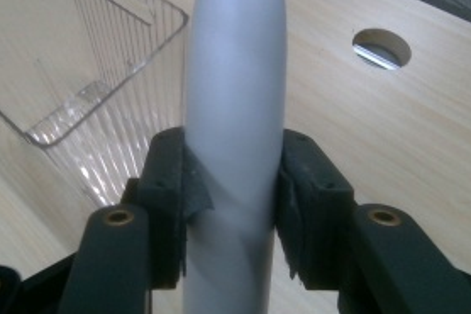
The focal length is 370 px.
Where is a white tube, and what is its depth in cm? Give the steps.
Location: (238, 38)
Edges: (184, 130), (281, 134)
Apparent size = sqrt((281 - 184)**2 + (134 - 130)**2) = 97 px
Real size ~ 2.4 cm
Depth = focal length * real size / apparent size = 370 * 2.4 / 97 = 9.2 cm
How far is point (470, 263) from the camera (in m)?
0.226
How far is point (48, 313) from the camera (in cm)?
6.3
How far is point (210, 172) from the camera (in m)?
0.088
